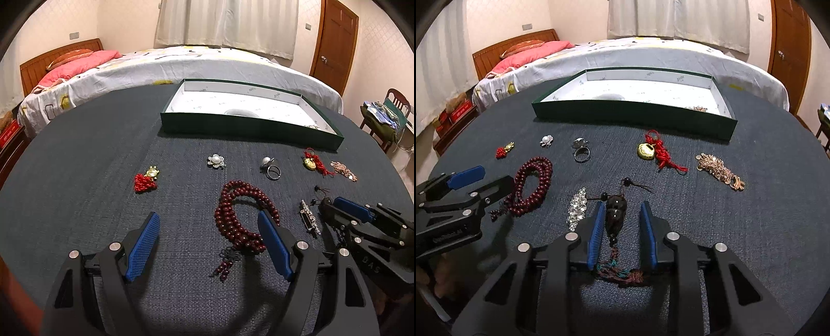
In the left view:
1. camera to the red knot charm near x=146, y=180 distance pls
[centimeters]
15.7 centimeters
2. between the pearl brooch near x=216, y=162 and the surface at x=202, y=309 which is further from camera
The pearl brooch near x=216, y=162
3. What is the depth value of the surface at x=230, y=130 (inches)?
8.8 inches
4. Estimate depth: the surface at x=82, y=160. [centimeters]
18.6 centimeters
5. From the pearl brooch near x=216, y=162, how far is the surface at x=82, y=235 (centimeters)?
17.4 centimeters
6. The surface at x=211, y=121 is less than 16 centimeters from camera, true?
No
